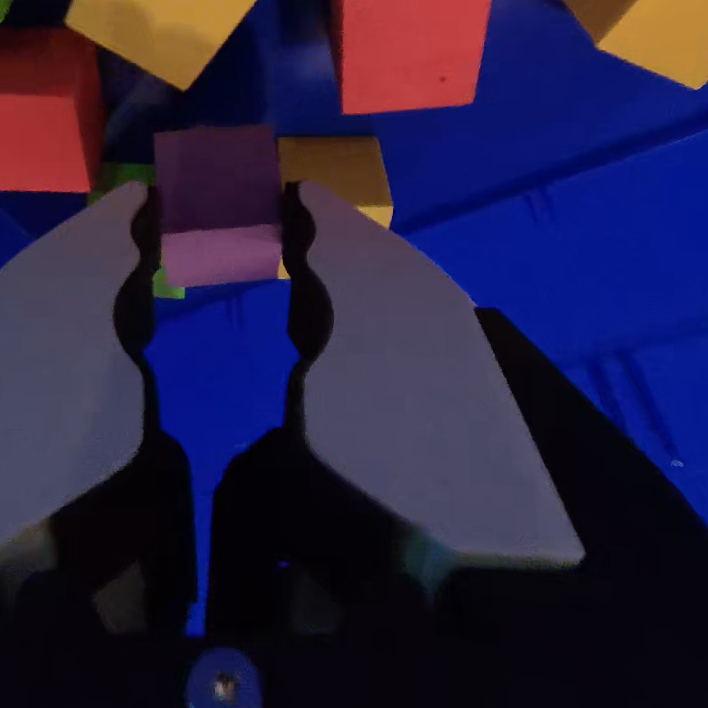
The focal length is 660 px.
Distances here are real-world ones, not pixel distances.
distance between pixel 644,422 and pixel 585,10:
8 centimetres
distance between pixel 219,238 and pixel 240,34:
5 centimetres
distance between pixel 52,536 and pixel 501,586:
4 centimetres
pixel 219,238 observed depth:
12 centimetres
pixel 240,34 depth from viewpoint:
13 centimetres
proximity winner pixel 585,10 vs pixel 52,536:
Pixel 52,536
